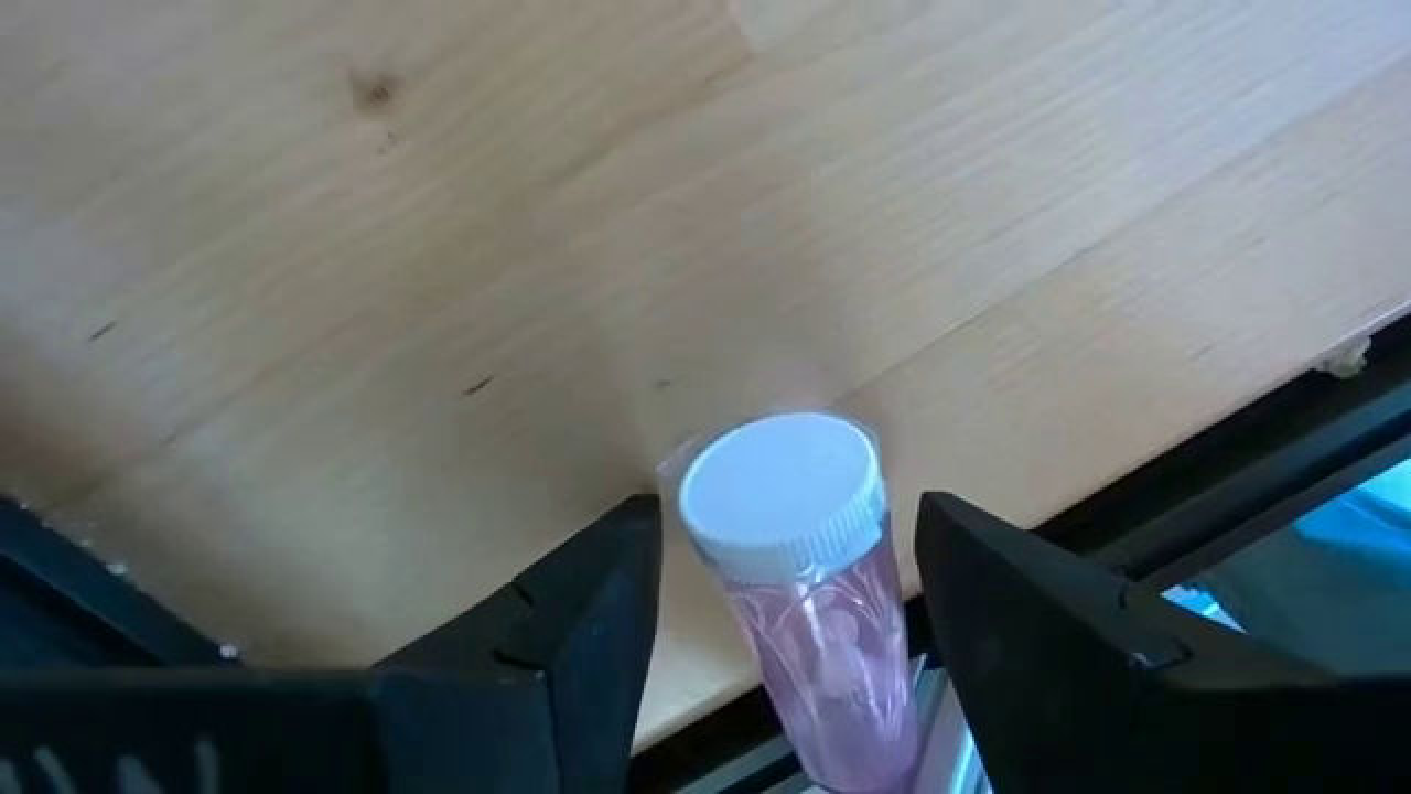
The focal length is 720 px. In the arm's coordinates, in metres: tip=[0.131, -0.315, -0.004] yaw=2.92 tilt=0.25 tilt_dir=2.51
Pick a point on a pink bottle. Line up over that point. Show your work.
Pink bottle: pixel (834, 649)
Where the gripper would land: (777, 527)
Offset right in the image ≈ 0.006 m
Offset up in the image ≈ -0.017 m
Image right, in the arm's axes = (cos(yaw), sin(yaw)) = (cos(2.92), sin(2.92)) = (-0.976, 0.220)
Image up, in the arm's axes = (-sin(yaw), cos(yaw)) = (-0.220, -0.976)
Move = offset right × image right + offset up × image up = 0.006 × (-0.976, 0.220) + (-0.017) × (-0.220, -0.976) = (-0.002, 0.018) m
Goal = tip + move = (0.131, -0.315) + (-0.002, 0.018) = (0.129, -0.297) m
Length of the move = √((-0.002)² + 0.018²) = 0.018 m
Lined up before the move (within 0.02 m)? 0.018 < 0.02, so yes
